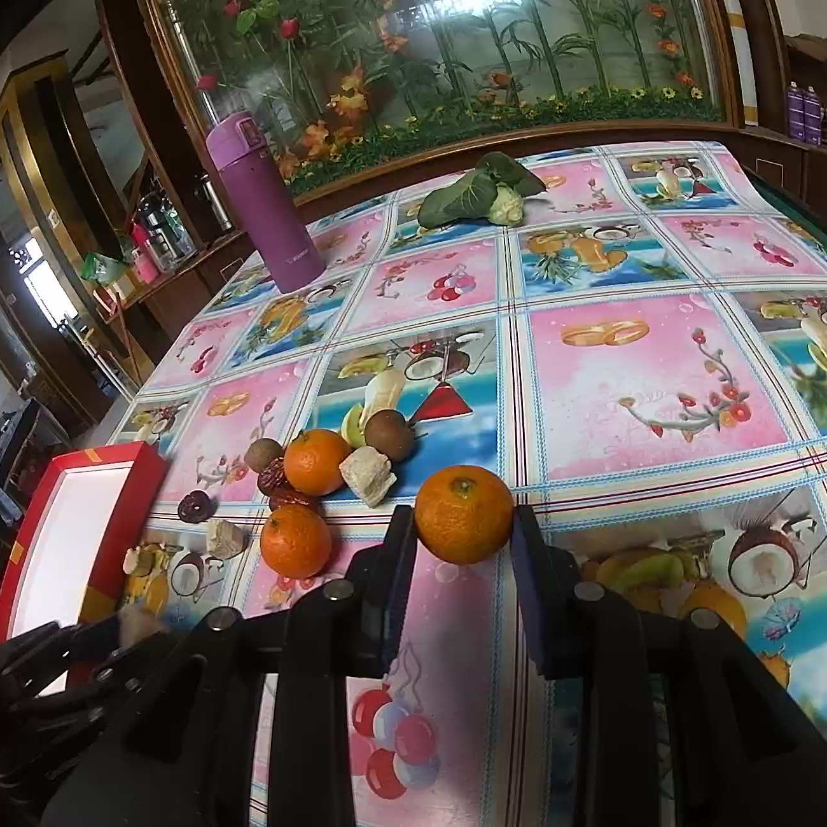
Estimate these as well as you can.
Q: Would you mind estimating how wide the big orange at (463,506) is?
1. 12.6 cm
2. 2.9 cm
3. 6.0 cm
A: 2. 2.9 cm
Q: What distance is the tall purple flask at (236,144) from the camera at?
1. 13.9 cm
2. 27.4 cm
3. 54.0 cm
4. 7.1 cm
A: 2. 27.4 cm
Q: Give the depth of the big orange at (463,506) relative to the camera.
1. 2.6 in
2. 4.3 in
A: 2. 4.3 in
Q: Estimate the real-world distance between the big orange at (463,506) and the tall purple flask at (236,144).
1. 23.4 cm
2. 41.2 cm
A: 2. 41.2 cm
